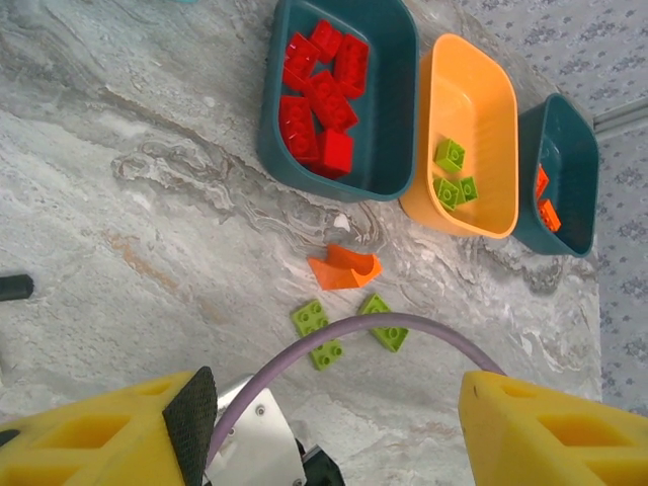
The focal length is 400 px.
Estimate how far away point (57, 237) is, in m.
0.291
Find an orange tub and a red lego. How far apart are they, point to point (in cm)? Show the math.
Orange tub: at (469, 106), depth ≈ 57.4 cm
Red lego: at (334, 111), depth ≈ 42.3 cm
Gap across the image ≈ 20.6 cm
Depth gap = 57.4 - 42.3 = 15.1 cm
Distance = √(gap across the image² + depth gap²) = √(20.6² + 15.1²) = 25.5 cm
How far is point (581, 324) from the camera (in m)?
0.680
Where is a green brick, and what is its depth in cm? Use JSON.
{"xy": [309, 318], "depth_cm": 38.6}
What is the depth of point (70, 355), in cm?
28.6
